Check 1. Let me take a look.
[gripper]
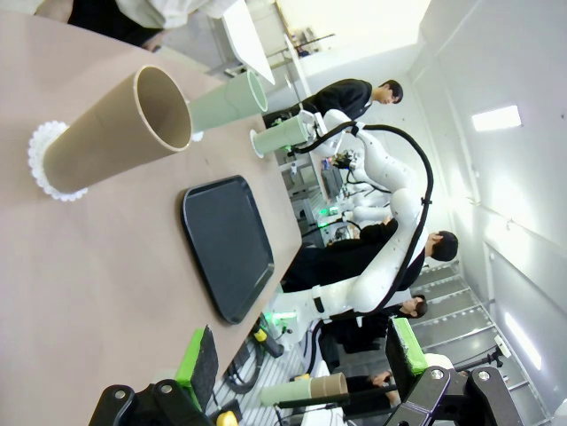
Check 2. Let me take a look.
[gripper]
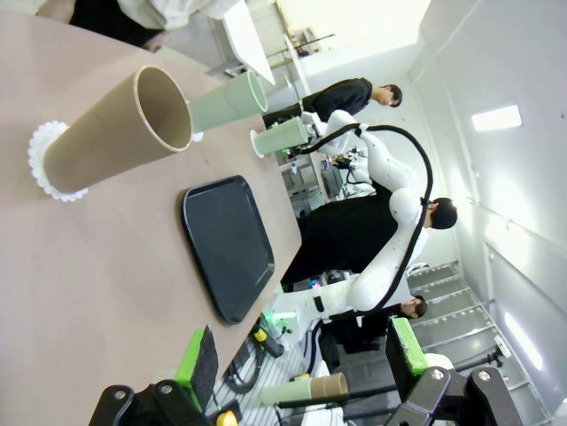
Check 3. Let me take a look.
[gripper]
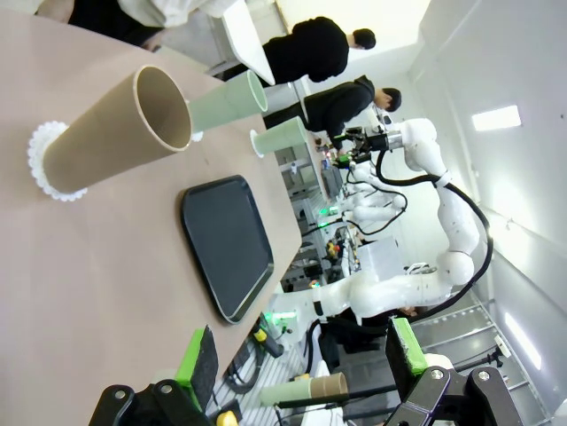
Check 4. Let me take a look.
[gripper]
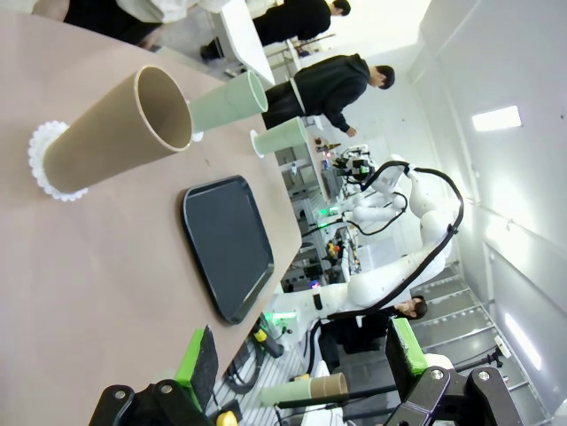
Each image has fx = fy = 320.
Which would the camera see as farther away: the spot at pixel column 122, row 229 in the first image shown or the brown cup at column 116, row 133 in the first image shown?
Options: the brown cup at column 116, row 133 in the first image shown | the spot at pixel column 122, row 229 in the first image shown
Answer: the spot at pixel column 122, row 229 in the first image shown
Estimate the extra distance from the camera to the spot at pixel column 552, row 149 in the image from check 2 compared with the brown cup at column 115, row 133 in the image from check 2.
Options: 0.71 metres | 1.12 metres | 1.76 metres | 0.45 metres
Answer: 1.76 metres
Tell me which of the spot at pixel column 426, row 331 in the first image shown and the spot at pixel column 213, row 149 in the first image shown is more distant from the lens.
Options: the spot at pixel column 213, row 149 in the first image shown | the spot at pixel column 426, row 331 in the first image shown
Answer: the spot at pixel column 426, row 331 in the first image shown
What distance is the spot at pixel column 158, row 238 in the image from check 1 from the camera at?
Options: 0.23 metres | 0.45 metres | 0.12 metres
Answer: 0.45 metres
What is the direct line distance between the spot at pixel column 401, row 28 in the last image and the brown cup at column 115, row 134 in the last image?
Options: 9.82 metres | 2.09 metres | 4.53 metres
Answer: 4.53 metres
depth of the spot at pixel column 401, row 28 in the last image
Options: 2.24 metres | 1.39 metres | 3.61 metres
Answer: 3.61 metres
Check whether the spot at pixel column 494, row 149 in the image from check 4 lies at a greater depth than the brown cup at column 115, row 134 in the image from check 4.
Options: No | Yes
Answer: Yes
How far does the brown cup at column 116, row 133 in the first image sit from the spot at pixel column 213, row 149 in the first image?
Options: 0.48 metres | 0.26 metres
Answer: 0.48 metres
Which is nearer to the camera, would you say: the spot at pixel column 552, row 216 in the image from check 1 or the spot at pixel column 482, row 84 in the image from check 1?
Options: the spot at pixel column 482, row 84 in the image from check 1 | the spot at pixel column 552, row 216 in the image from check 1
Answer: the spot at pixel column 552, row 216 in the image from check 1
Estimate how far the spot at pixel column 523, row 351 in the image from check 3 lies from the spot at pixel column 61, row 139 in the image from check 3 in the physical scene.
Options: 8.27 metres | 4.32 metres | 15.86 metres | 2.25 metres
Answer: 4.32 metres
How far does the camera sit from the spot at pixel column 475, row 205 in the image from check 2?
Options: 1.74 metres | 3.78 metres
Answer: 3.78 metres
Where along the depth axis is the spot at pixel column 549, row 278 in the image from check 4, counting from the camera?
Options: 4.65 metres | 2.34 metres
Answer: 2.34 metres
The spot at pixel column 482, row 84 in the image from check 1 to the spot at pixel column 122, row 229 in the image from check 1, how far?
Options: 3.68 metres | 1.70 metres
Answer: 3.68 metres
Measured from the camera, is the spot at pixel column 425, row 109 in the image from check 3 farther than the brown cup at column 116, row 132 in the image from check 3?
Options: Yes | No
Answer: Yes
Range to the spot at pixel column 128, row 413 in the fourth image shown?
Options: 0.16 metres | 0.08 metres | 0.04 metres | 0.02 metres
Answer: 0.08 metres
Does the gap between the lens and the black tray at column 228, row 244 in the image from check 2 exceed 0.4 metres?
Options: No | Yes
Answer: Yes
